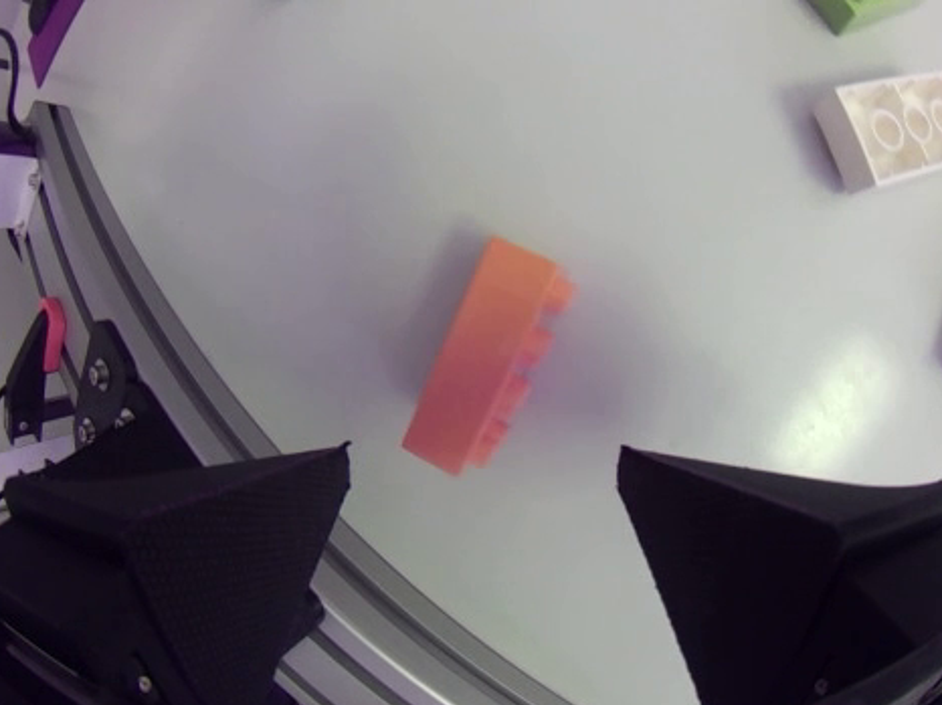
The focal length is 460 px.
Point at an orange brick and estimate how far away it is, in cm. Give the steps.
Position in the image: (488, 354)
Endpoints: (442, 468), (535, 253)
Span in pixels = sqrt((535 - 442)**2 + (468 - 253)**2) = 234 px
Actual span ~ 6.2 cm
Distance = focal length * actual span / span in pixels = 460 * 6.2 / 234 = 12.2 cm
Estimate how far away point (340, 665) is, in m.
0.130
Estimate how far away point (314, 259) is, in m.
0.161
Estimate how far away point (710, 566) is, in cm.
7.0
